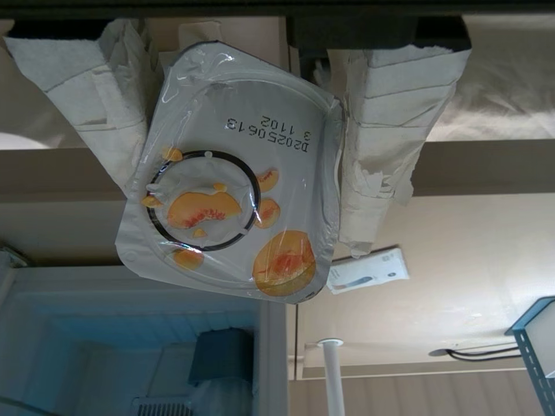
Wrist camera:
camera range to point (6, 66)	75.2 centimetres
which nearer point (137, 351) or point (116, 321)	point (116, 321)
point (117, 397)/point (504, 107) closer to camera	point (117, 397)
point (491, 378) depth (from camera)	94.4 centimetres
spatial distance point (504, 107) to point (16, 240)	85.3 centimetres
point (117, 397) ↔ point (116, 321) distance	15.0 centimetres
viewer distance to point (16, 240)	49.2 centimetres
